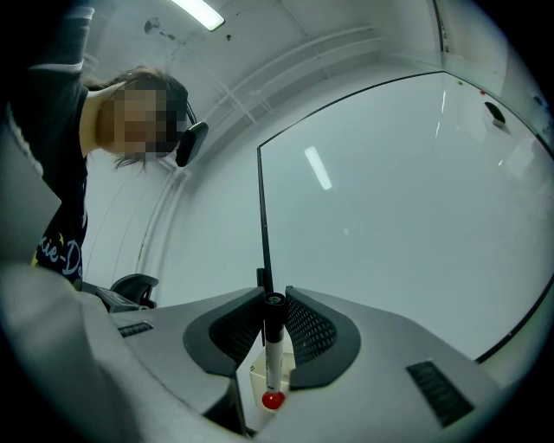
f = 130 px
Input: Check whether the distance from the camera to point (297, 188) is below 50 centimetres. Reply YES or NO.
Output: YES
Input: Give me the range from the camera to point (173, 287). (Unit: centimetres)
Output: 114 centimetres
Input: Estimate how far from the lens point (349, 261) is. (Unit: centimetres)
Output: 23 centimetres
Input: Could you estimate how far point (280, 226) is from the camera (centimetres)?
Output: 35 centimetres
Input: How far off is point (227, 227) from point (280, 226) (centimetres)?
Output: 81 centimetres
Input: Tell me the distance from the viewpoint to point (291, 245). (Unit: centimetres)
Output: 31 centimetres
Input: depth of point (263, 227)
(Unit: centimetres)
Output: 37 centimetres
